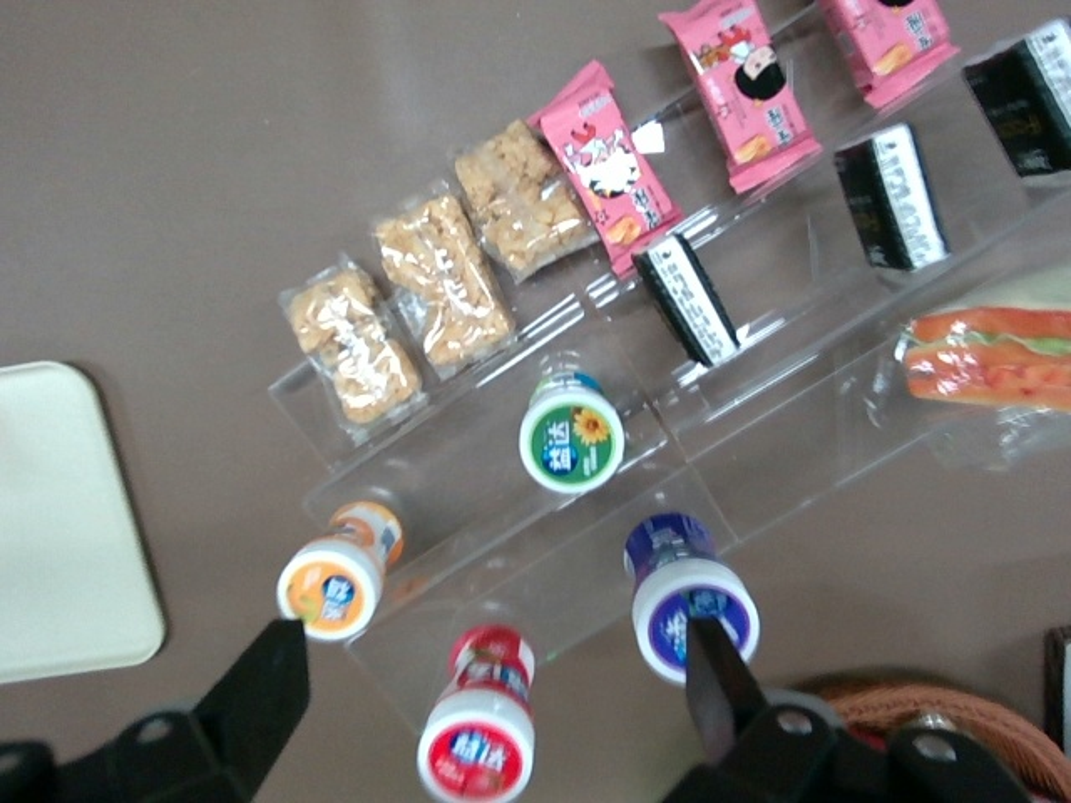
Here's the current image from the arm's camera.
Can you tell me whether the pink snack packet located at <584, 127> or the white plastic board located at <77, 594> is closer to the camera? the pink snack packet
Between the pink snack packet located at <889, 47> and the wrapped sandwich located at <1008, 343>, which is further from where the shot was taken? the pink snack packet
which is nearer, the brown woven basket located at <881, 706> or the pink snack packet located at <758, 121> the pink snack packet
